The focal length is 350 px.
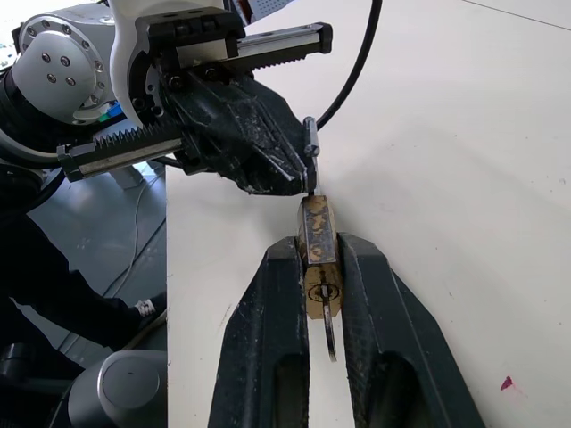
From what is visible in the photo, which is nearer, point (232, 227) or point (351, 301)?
point (351, 301)

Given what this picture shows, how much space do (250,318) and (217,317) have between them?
0.579 feet

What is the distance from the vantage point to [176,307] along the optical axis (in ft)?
0.816

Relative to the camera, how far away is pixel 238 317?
68 millimetres

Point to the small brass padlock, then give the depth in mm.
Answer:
[318,234], 89 mm

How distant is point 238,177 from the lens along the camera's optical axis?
10.4cm

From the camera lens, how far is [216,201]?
307mm

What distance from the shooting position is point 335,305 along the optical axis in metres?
0.088

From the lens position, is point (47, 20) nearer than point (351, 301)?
No

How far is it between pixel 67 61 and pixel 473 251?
0.248 metres

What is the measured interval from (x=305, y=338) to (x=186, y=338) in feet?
0.620

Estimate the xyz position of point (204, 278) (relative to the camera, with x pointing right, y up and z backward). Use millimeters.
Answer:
(-56, -47, -256)

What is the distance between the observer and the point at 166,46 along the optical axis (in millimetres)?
118

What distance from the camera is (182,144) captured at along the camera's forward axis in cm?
13.9

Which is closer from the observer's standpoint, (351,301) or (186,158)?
(351,301)

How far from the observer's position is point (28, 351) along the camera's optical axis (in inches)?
20.98

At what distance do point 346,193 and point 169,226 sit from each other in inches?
6.14

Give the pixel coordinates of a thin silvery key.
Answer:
[328, 332]

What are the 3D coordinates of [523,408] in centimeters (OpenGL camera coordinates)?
(10.1, -8.2, -14.6)
